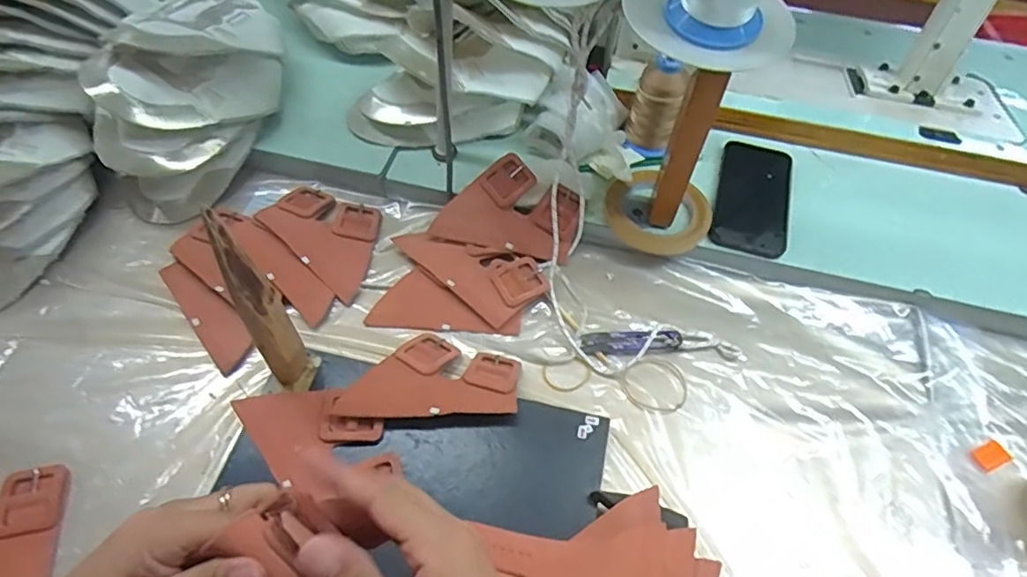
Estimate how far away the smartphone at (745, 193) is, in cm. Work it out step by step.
Opposite edges: (763, 147), (744, 252)
Actual size across the line of sight ≈ 12.2 cm
Size in the image = √((763 - 744)² + (252 - 147)²) = 107 px
Focal length ≈ 580 px
Distance from the camera = focal length · actual size / size in the image = 580 · 12.2 / 107 = 66.1 cm
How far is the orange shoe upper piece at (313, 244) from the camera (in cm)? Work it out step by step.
Opposite edges: (257, 211), (351, 302)
Actual size across the line of sight ≈ 14.2 cm
Size in the image = √((351 - 257)² + (302 - 211)²) = 131 px
Distance from the camera = focal length · actual size / size in the image = 580 · 14.2 / 131 = 62.9 cm
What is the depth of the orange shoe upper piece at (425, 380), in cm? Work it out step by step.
Opposite edges: (338, 392), (516, 391)
Actual size across the line of sight ≈ 16.2 cm
Size in the image = √((516 - 338)² + (392 - 391)²) = 178 px
Distance from the camera = focal length · actual size / size in the image = 580 · 16.2 / 178 = 52.8 cm
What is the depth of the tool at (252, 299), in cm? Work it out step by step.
Opposite edges: (208, 208), (304, 390)
Actual size across the line of sight ≈ 15.9 cm
Size in the image = √((304 - 208)² + (390 - 208)²) = 206 px
Distance from the camera = focal length · actual size / size in the image = 580 · 15.9 / 206 = 44.8 cm
